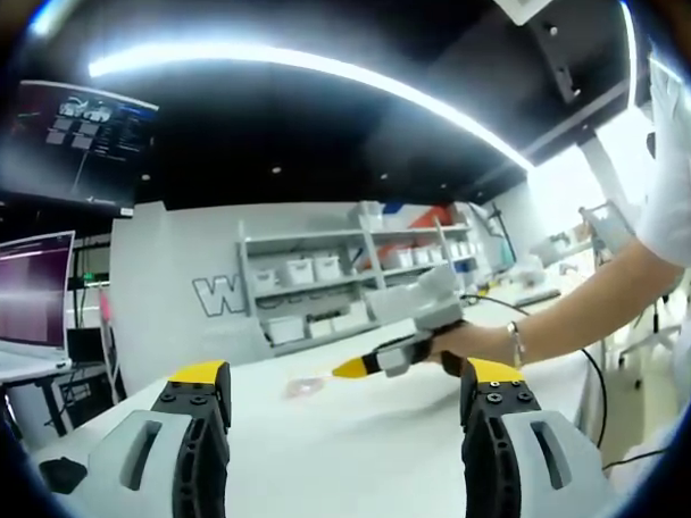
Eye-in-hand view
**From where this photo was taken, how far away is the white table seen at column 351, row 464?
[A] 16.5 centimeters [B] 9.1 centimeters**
A

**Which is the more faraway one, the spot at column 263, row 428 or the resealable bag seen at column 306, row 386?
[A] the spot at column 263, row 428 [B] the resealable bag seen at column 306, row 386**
B

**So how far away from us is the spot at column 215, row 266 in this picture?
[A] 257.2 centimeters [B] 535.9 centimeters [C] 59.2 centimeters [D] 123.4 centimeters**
A

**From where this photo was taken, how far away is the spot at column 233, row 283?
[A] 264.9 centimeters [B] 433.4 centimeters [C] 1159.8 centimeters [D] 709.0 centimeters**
A

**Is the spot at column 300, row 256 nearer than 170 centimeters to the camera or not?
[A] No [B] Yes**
A

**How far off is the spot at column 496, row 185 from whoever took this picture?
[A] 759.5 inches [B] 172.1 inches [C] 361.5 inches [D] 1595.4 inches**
B

